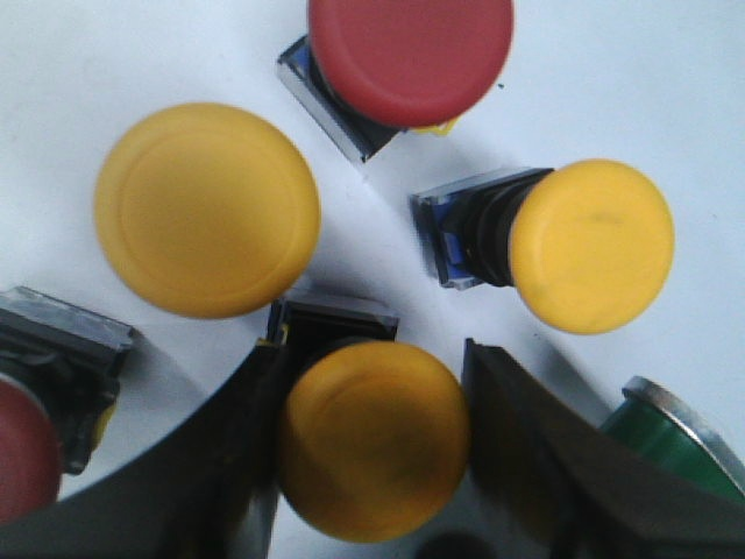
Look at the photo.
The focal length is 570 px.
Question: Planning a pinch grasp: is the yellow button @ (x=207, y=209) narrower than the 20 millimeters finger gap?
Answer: No.

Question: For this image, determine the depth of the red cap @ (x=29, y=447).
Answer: 97 millimeters.

